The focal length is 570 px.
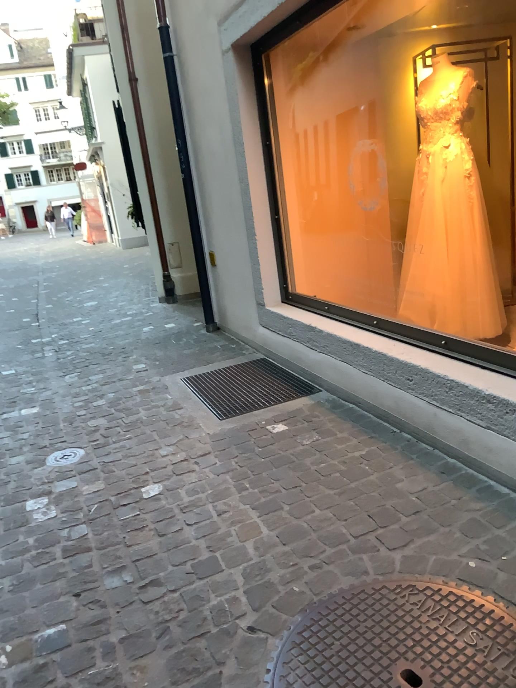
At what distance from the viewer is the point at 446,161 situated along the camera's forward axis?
135 inches

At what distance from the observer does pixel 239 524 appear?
84.4 inches

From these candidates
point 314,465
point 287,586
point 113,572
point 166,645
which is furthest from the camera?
point 314,465

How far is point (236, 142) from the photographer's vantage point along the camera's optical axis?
390 cm

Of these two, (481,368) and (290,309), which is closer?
(481,368)

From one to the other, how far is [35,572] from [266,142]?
2877 millimetres

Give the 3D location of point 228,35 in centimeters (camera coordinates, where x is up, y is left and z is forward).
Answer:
(190, 18, 360)

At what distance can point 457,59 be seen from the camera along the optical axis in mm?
3326

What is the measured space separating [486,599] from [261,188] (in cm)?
292

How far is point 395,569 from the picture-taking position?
177cm

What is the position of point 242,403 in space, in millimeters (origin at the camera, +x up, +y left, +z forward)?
(-394, 88, 3377)

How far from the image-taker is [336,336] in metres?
3.12

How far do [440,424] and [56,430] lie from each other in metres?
2.15

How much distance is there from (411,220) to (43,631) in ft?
9.75

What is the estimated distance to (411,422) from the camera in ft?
8.52

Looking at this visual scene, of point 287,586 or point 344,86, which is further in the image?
point 344,86

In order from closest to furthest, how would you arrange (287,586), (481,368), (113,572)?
(287,586), (113,572), (481,368)

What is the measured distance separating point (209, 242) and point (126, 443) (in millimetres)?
2235

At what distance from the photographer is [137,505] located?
2379mm

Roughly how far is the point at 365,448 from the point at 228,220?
7.66ft

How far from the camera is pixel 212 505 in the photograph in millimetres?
2305

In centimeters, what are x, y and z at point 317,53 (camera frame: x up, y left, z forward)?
(184, -39, 371)

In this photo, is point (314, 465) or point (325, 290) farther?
point (325, 290)
